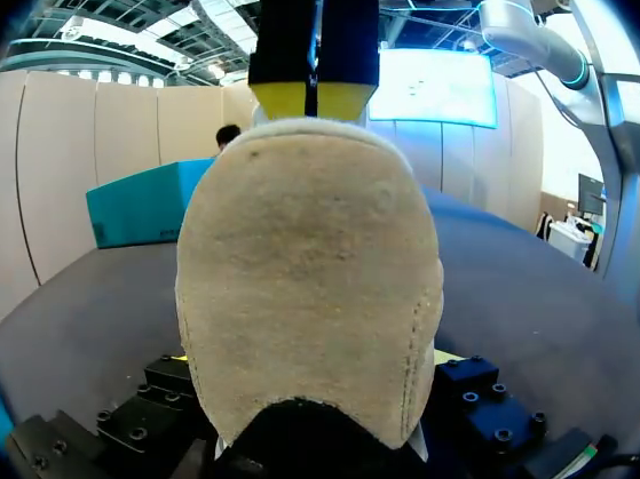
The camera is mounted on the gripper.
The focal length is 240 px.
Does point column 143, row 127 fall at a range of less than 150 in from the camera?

yep

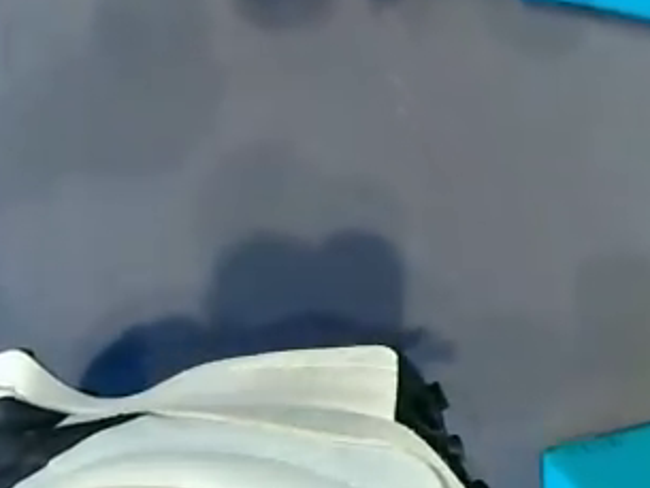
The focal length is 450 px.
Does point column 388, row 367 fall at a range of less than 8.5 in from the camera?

yep

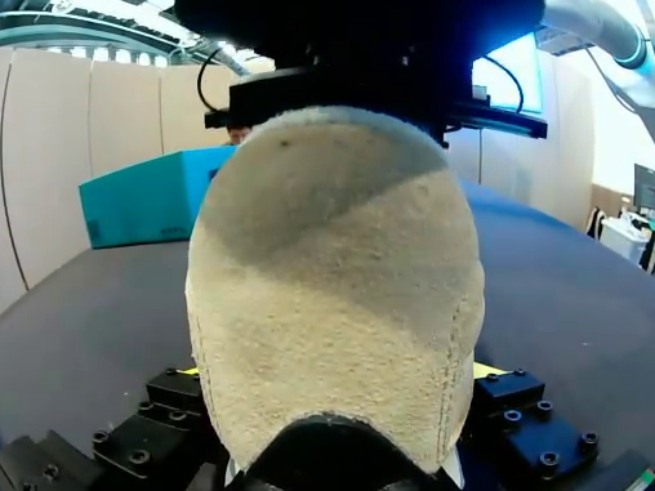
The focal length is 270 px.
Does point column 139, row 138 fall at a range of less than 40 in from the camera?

nope

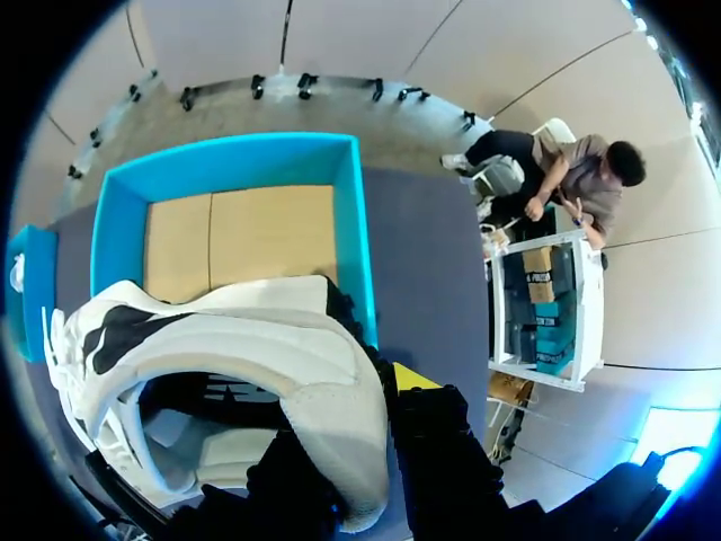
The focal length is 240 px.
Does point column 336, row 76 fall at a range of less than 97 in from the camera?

yep

